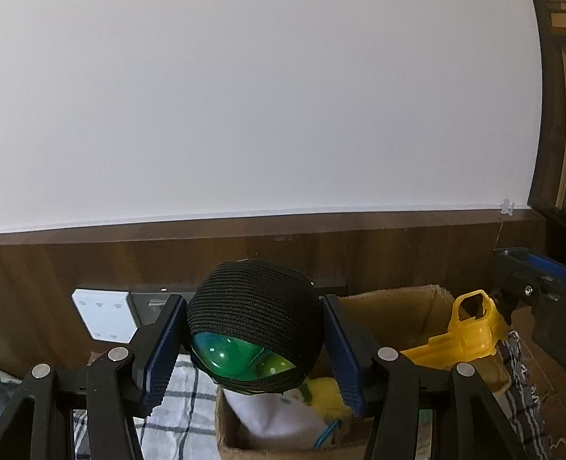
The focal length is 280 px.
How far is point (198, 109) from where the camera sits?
26.1 cm

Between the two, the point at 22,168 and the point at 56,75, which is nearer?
the point at 56,75

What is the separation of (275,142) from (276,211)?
0.08 m

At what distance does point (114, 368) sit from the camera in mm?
61

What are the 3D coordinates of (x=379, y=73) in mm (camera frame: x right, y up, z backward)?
(111, 170, -262)

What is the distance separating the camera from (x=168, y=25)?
8.48 inches

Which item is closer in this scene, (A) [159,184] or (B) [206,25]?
(B) [206,25]

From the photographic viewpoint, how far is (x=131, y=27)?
0.21 metres

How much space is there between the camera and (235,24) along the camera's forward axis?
22.5 centimetres

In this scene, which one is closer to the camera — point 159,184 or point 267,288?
point 267,288

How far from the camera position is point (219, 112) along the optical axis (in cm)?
26.6

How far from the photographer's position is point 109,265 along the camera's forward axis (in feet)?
0.92

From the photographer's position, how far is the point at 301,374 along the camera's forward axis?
0.312 feet

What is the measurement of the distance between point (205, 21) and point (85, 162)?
0.21 meters

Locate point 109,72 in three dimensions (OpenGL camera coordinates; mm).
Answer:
(-183, 173, -227)

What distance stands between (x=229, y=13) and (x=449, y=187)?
1.111ft

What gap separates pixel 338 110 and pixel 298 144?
5.8 cm

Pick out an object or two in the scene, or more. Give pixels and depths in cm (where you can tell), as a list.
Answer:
- black knit cover [256,321]: 9.2 cm
- white plush [274,416]: 16.3 cm
- checked blanket [174,444]: 23.3 cm
- yellow toy gun [470,339]
